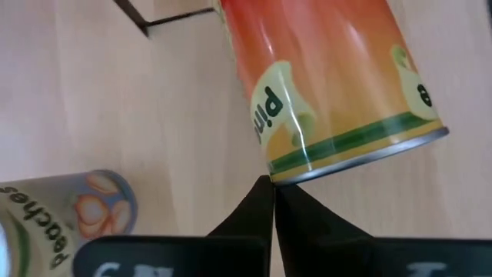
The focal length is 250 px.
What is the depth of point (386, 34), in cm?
8.2
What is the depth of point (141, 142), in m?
0.208
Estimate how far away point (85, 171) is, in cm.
21.4
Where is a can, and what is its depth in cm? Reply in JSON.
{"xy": [342, 108], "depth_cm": 7.7}
